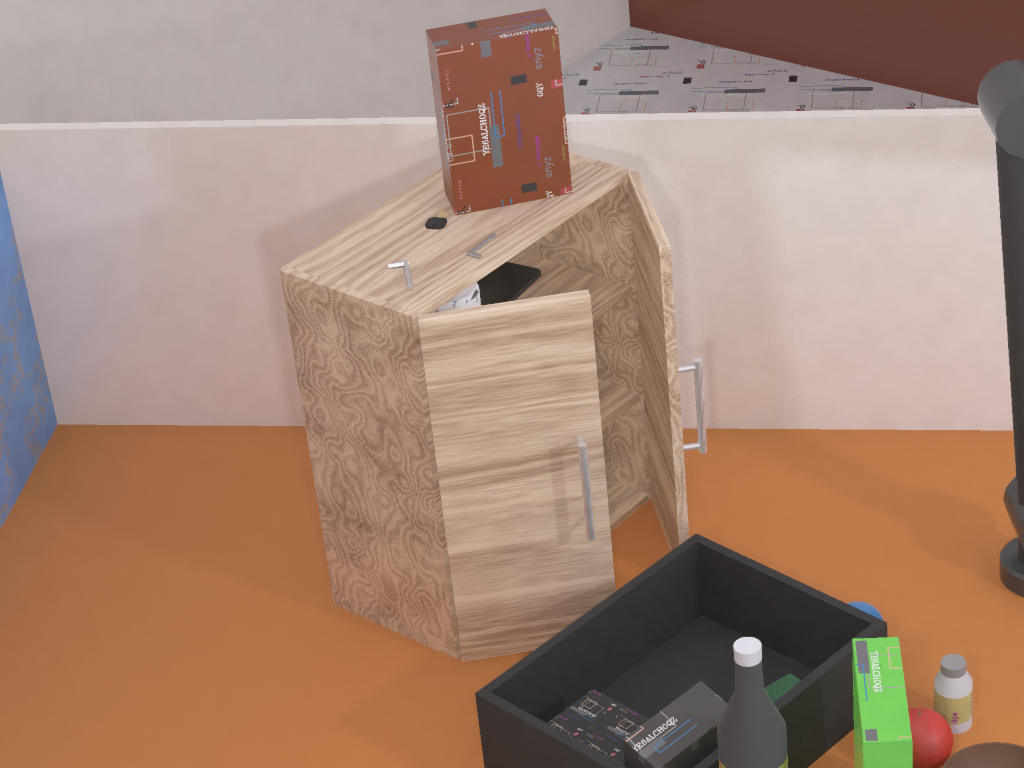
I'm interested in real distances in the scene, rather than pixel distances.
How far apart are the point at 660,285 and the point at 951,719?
62.6 cm

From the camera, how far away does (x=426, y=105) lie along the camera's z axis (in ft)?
19.693

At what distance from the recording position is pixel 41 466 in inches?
141.70

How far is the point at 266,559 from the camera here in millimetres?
3350

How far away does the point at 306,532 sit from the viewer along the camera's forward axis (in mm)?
3395

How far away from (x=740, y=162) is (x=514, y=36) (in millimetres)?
467

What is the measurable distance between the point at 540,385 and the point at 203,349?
82.4 centimetres

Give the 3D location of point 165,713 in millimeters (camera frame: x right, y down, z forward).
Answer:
(-438, 416, 3088)

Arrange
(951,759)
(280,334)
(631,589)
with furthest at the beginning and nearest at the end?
(280,334) → (631,589) → (951,759)

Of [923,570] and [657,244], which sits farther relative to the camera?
[923,570]

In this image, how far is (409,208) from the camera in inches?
121.45

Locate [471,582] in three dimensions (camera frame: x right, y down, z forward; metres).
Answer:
(-0.051, 0.248, 3.053)

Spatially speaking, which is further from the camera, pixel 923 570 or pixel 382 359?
pixel 923 570

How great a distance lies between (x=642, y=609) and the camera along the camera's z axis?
3.051 meters

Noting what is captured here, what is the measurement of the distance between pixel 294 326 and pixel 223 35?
8.134 feet

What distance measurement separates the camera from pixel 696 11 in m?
6.447

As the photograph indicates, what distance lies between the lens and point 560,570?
10.049 ft
